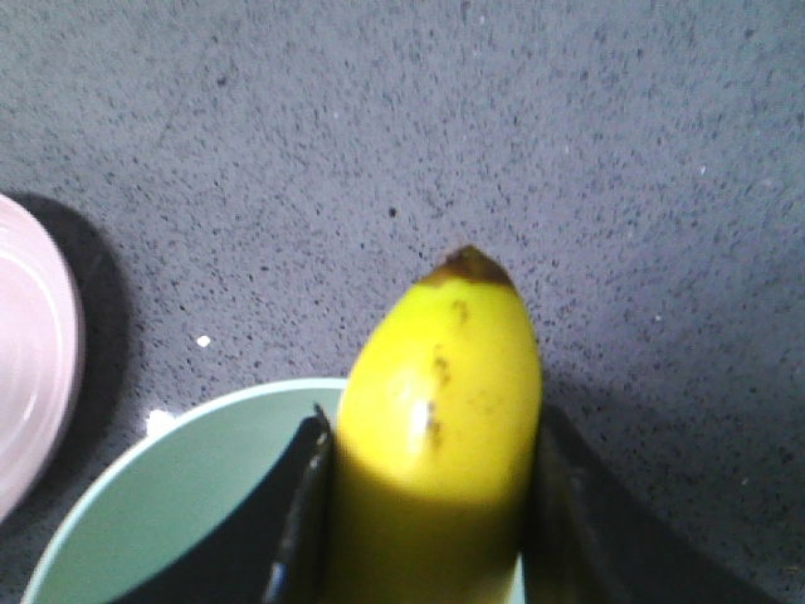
left/right shift for the plate near [40, 302]: left: 18 cm
distance from fingertips to the banana near [440, 403]: 3 cm
gripper advance to level with the plate near [40, 302]: 19 cm
